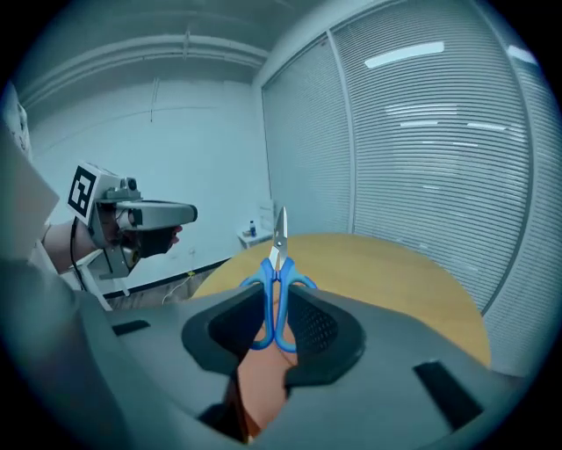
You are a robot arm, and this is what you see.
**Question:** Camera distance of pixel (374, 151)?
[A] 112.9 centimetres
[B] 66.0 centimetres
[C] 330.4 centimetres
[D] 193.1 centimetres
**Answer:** [B]

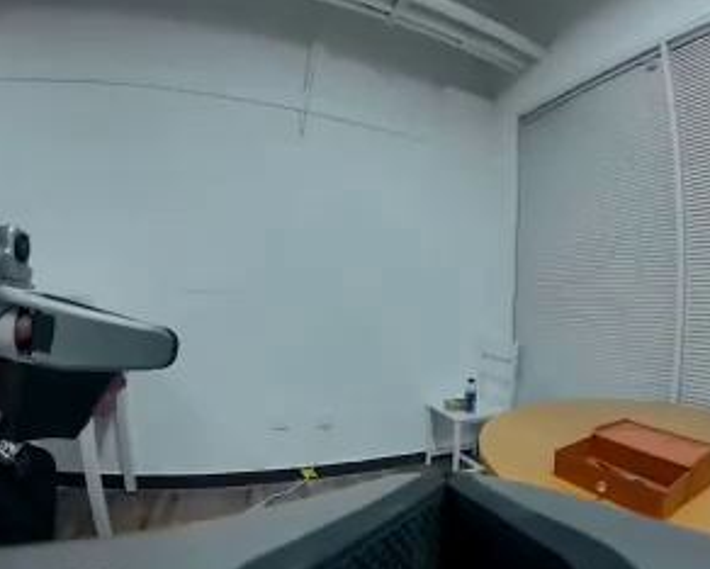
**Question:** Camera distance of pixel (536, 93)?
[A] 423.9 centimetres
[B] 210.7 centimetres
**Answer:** [B]

